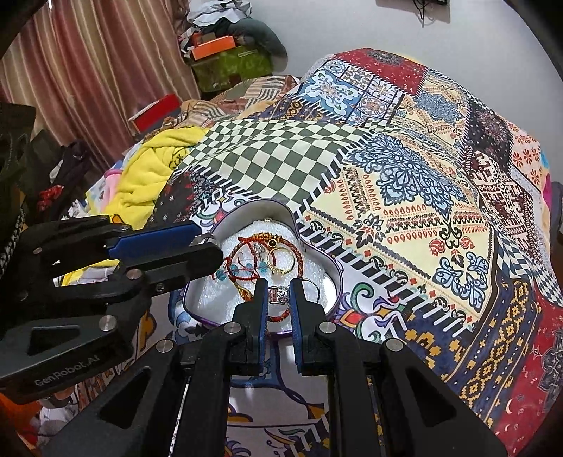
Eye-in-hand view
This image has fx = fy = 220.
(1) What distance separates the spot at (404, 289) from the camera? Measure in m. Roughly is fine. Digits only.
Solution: 0.13
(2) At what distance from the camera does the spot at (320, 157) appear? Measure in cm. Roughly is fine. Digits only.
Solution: 19
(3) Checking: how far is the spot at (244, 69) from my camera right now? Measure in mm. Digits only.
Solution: 1182
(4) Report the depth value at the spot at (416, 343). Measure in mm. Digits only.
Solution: 114
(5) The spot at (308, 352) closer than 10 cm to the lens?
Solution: Yes.
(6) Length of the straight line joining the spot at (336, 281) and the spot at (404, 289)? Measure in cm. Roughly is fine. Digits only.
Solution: 5
